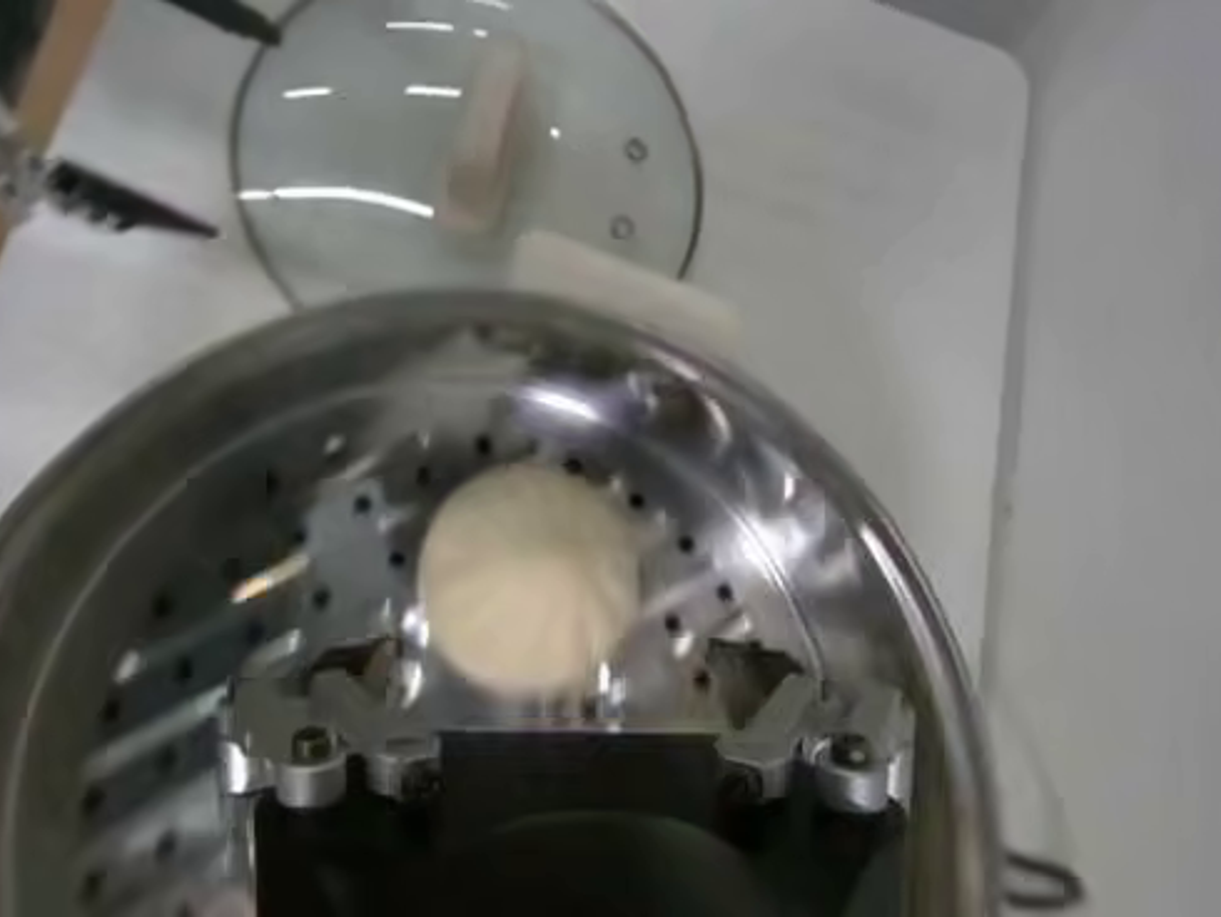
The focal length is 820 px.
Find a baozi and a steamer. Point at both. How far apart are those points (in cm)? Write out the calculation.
Baozi: at (529, 574), depth ≈ 25.3 cm
Steamer: at (105, 599), depth ≈ 26.5 cm
Difference across the image ≈ 13.8 cm
Depth difference = 26.5 − 25.3 = 1.2 cm
Total distance = √(difference across the image² + depth difference²) = √(13.8² + 1.2²) = 13.9 cm
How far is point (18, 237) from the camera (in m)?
0.437
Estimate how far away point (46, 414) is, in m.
0.421
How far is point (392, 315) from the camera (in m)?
0.240
